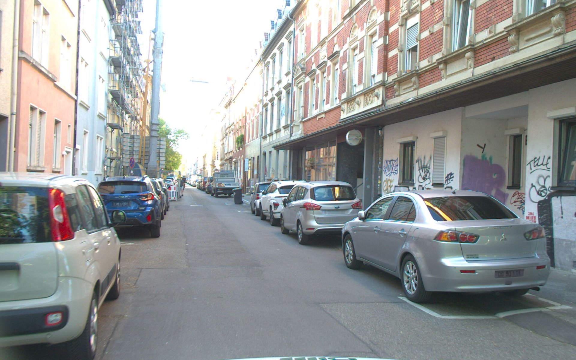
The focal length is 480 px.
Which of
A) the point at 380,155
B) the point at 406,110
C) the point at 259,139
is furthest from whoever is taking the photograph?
the point at 259,139

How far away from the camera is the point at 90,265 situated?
3927 mm

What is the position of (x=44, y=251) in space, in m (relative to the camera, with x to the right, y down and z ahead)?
(-1.83, 0.52, 3.58)

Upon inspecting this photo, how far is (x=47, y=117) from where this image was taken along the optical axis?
17.6m

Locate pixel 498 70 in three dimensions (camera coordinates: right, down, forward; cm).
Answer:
(466, -229, 1096)

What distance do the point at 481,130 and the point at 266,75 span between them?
3217 centimetres

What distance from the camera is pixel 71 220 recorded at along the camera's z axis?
12.6ft

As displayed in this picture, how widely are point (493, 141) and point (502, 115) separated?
2.56 ft

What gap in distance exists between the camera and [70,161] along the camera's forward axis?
22.5 meters

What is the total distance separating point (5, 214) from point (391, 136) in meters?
14.4

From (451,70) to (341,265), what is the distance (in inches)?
260

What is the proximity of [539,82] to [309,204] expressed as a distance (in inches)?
228

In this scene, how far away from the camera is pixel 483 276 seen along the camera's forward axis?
5932 mm

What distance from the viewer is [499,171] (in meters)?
12.6

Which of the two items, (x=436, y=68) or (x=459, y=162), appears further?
(x=436, y=68)

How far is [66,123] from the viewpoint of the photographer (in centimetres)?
2119

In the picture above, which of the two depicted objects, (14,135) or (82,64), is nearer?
(14,135)

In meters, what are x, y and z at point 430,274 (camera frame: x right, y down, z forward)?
(1.81, 1.22, 6.35)

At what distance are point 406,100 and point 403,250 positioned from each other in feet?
30.4

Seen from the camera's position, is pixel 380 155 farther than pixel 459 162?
Yes

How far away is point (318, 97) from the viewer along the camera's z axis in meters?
25.9

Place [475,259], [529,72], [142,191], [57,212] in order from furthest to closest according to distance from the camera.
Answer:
[142,191], [529,72], [475,259], [57,212]

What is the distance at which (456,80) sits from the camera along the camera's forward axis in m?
12.9
